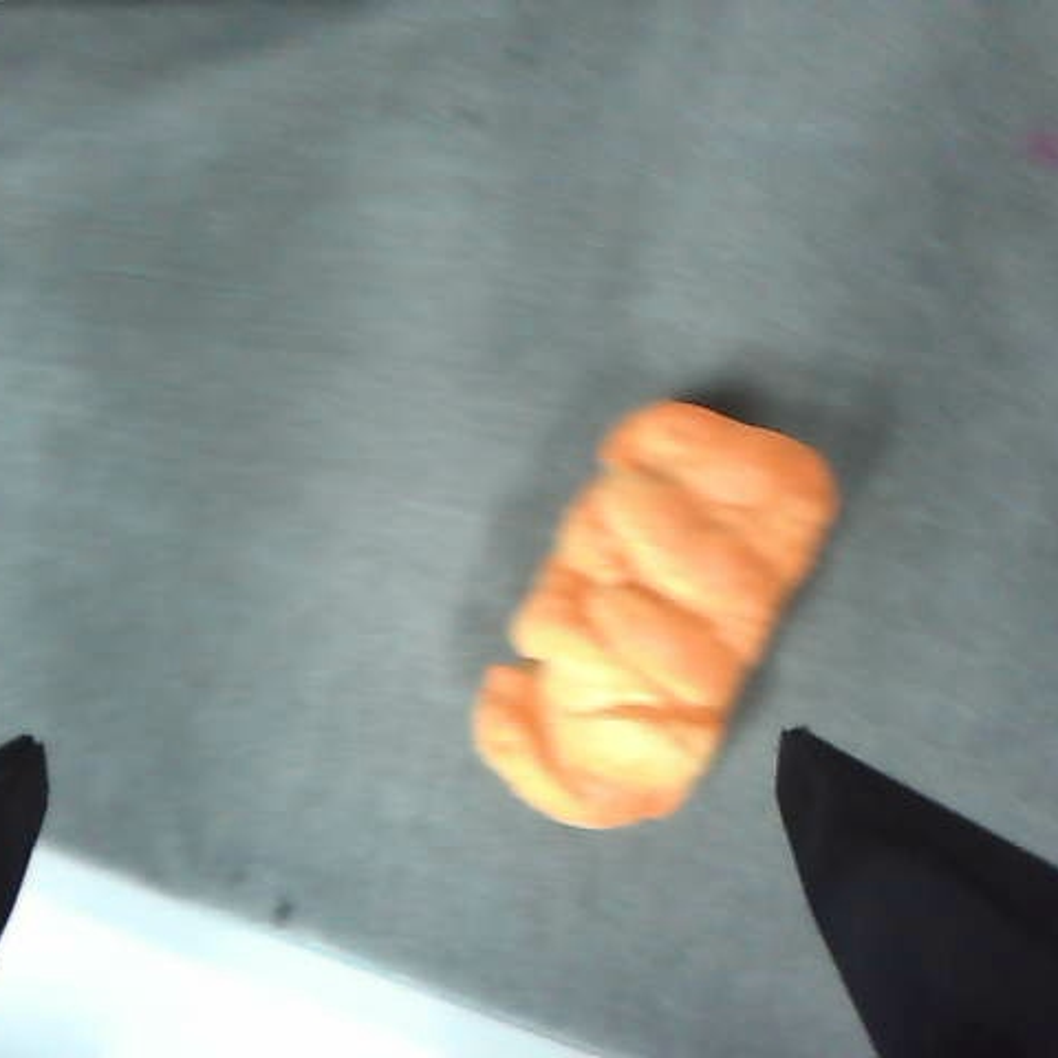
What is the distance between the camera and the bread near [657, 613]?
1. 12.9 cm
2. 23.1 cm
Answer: 2
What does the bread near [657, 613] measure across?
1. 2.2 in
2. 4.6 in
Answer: 1
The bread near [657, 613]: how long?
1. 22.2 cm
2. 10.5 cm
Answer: 2
